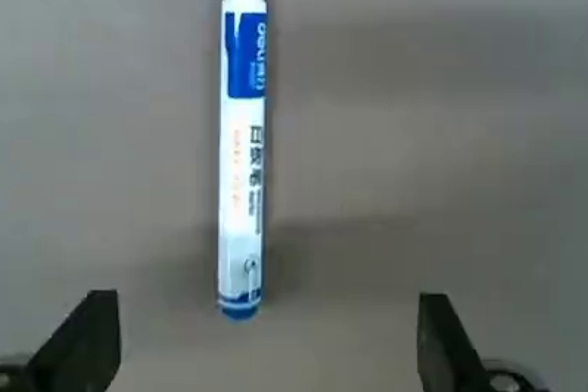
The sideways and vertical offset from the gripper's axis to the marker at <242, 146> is 13 mm left and 37 mm up.
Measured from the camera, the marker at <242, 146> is 194 mm away.
